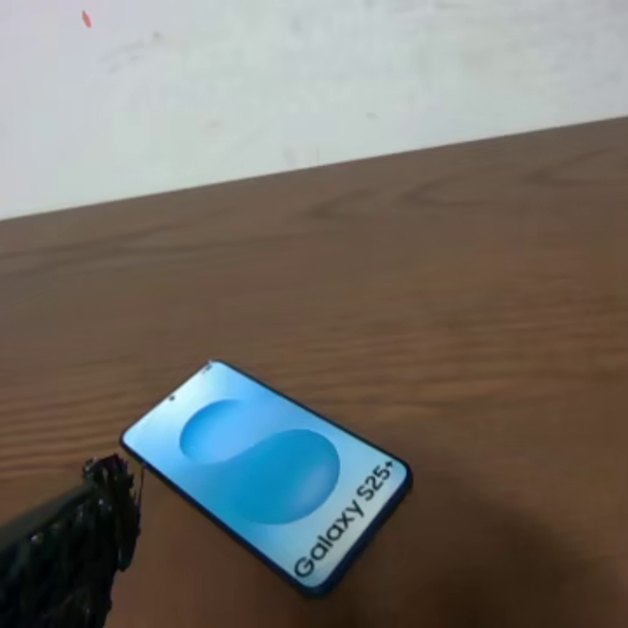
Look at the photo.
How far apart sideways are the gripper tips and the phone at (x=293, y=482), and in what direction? The left/right displacement of the phone at (x=293, y=482) relative to the tool tip is 5.1 cm to the left.
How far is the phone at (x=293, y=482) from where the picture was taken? In this image, the depth of the phone at (x=293, y=482) is roughly 28.2 cm.
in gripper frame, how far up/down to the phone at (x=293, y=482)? In the gripper's frame, the vertical correction needed to align with the phone at (x=293, y=482) is 12.7 cm down.
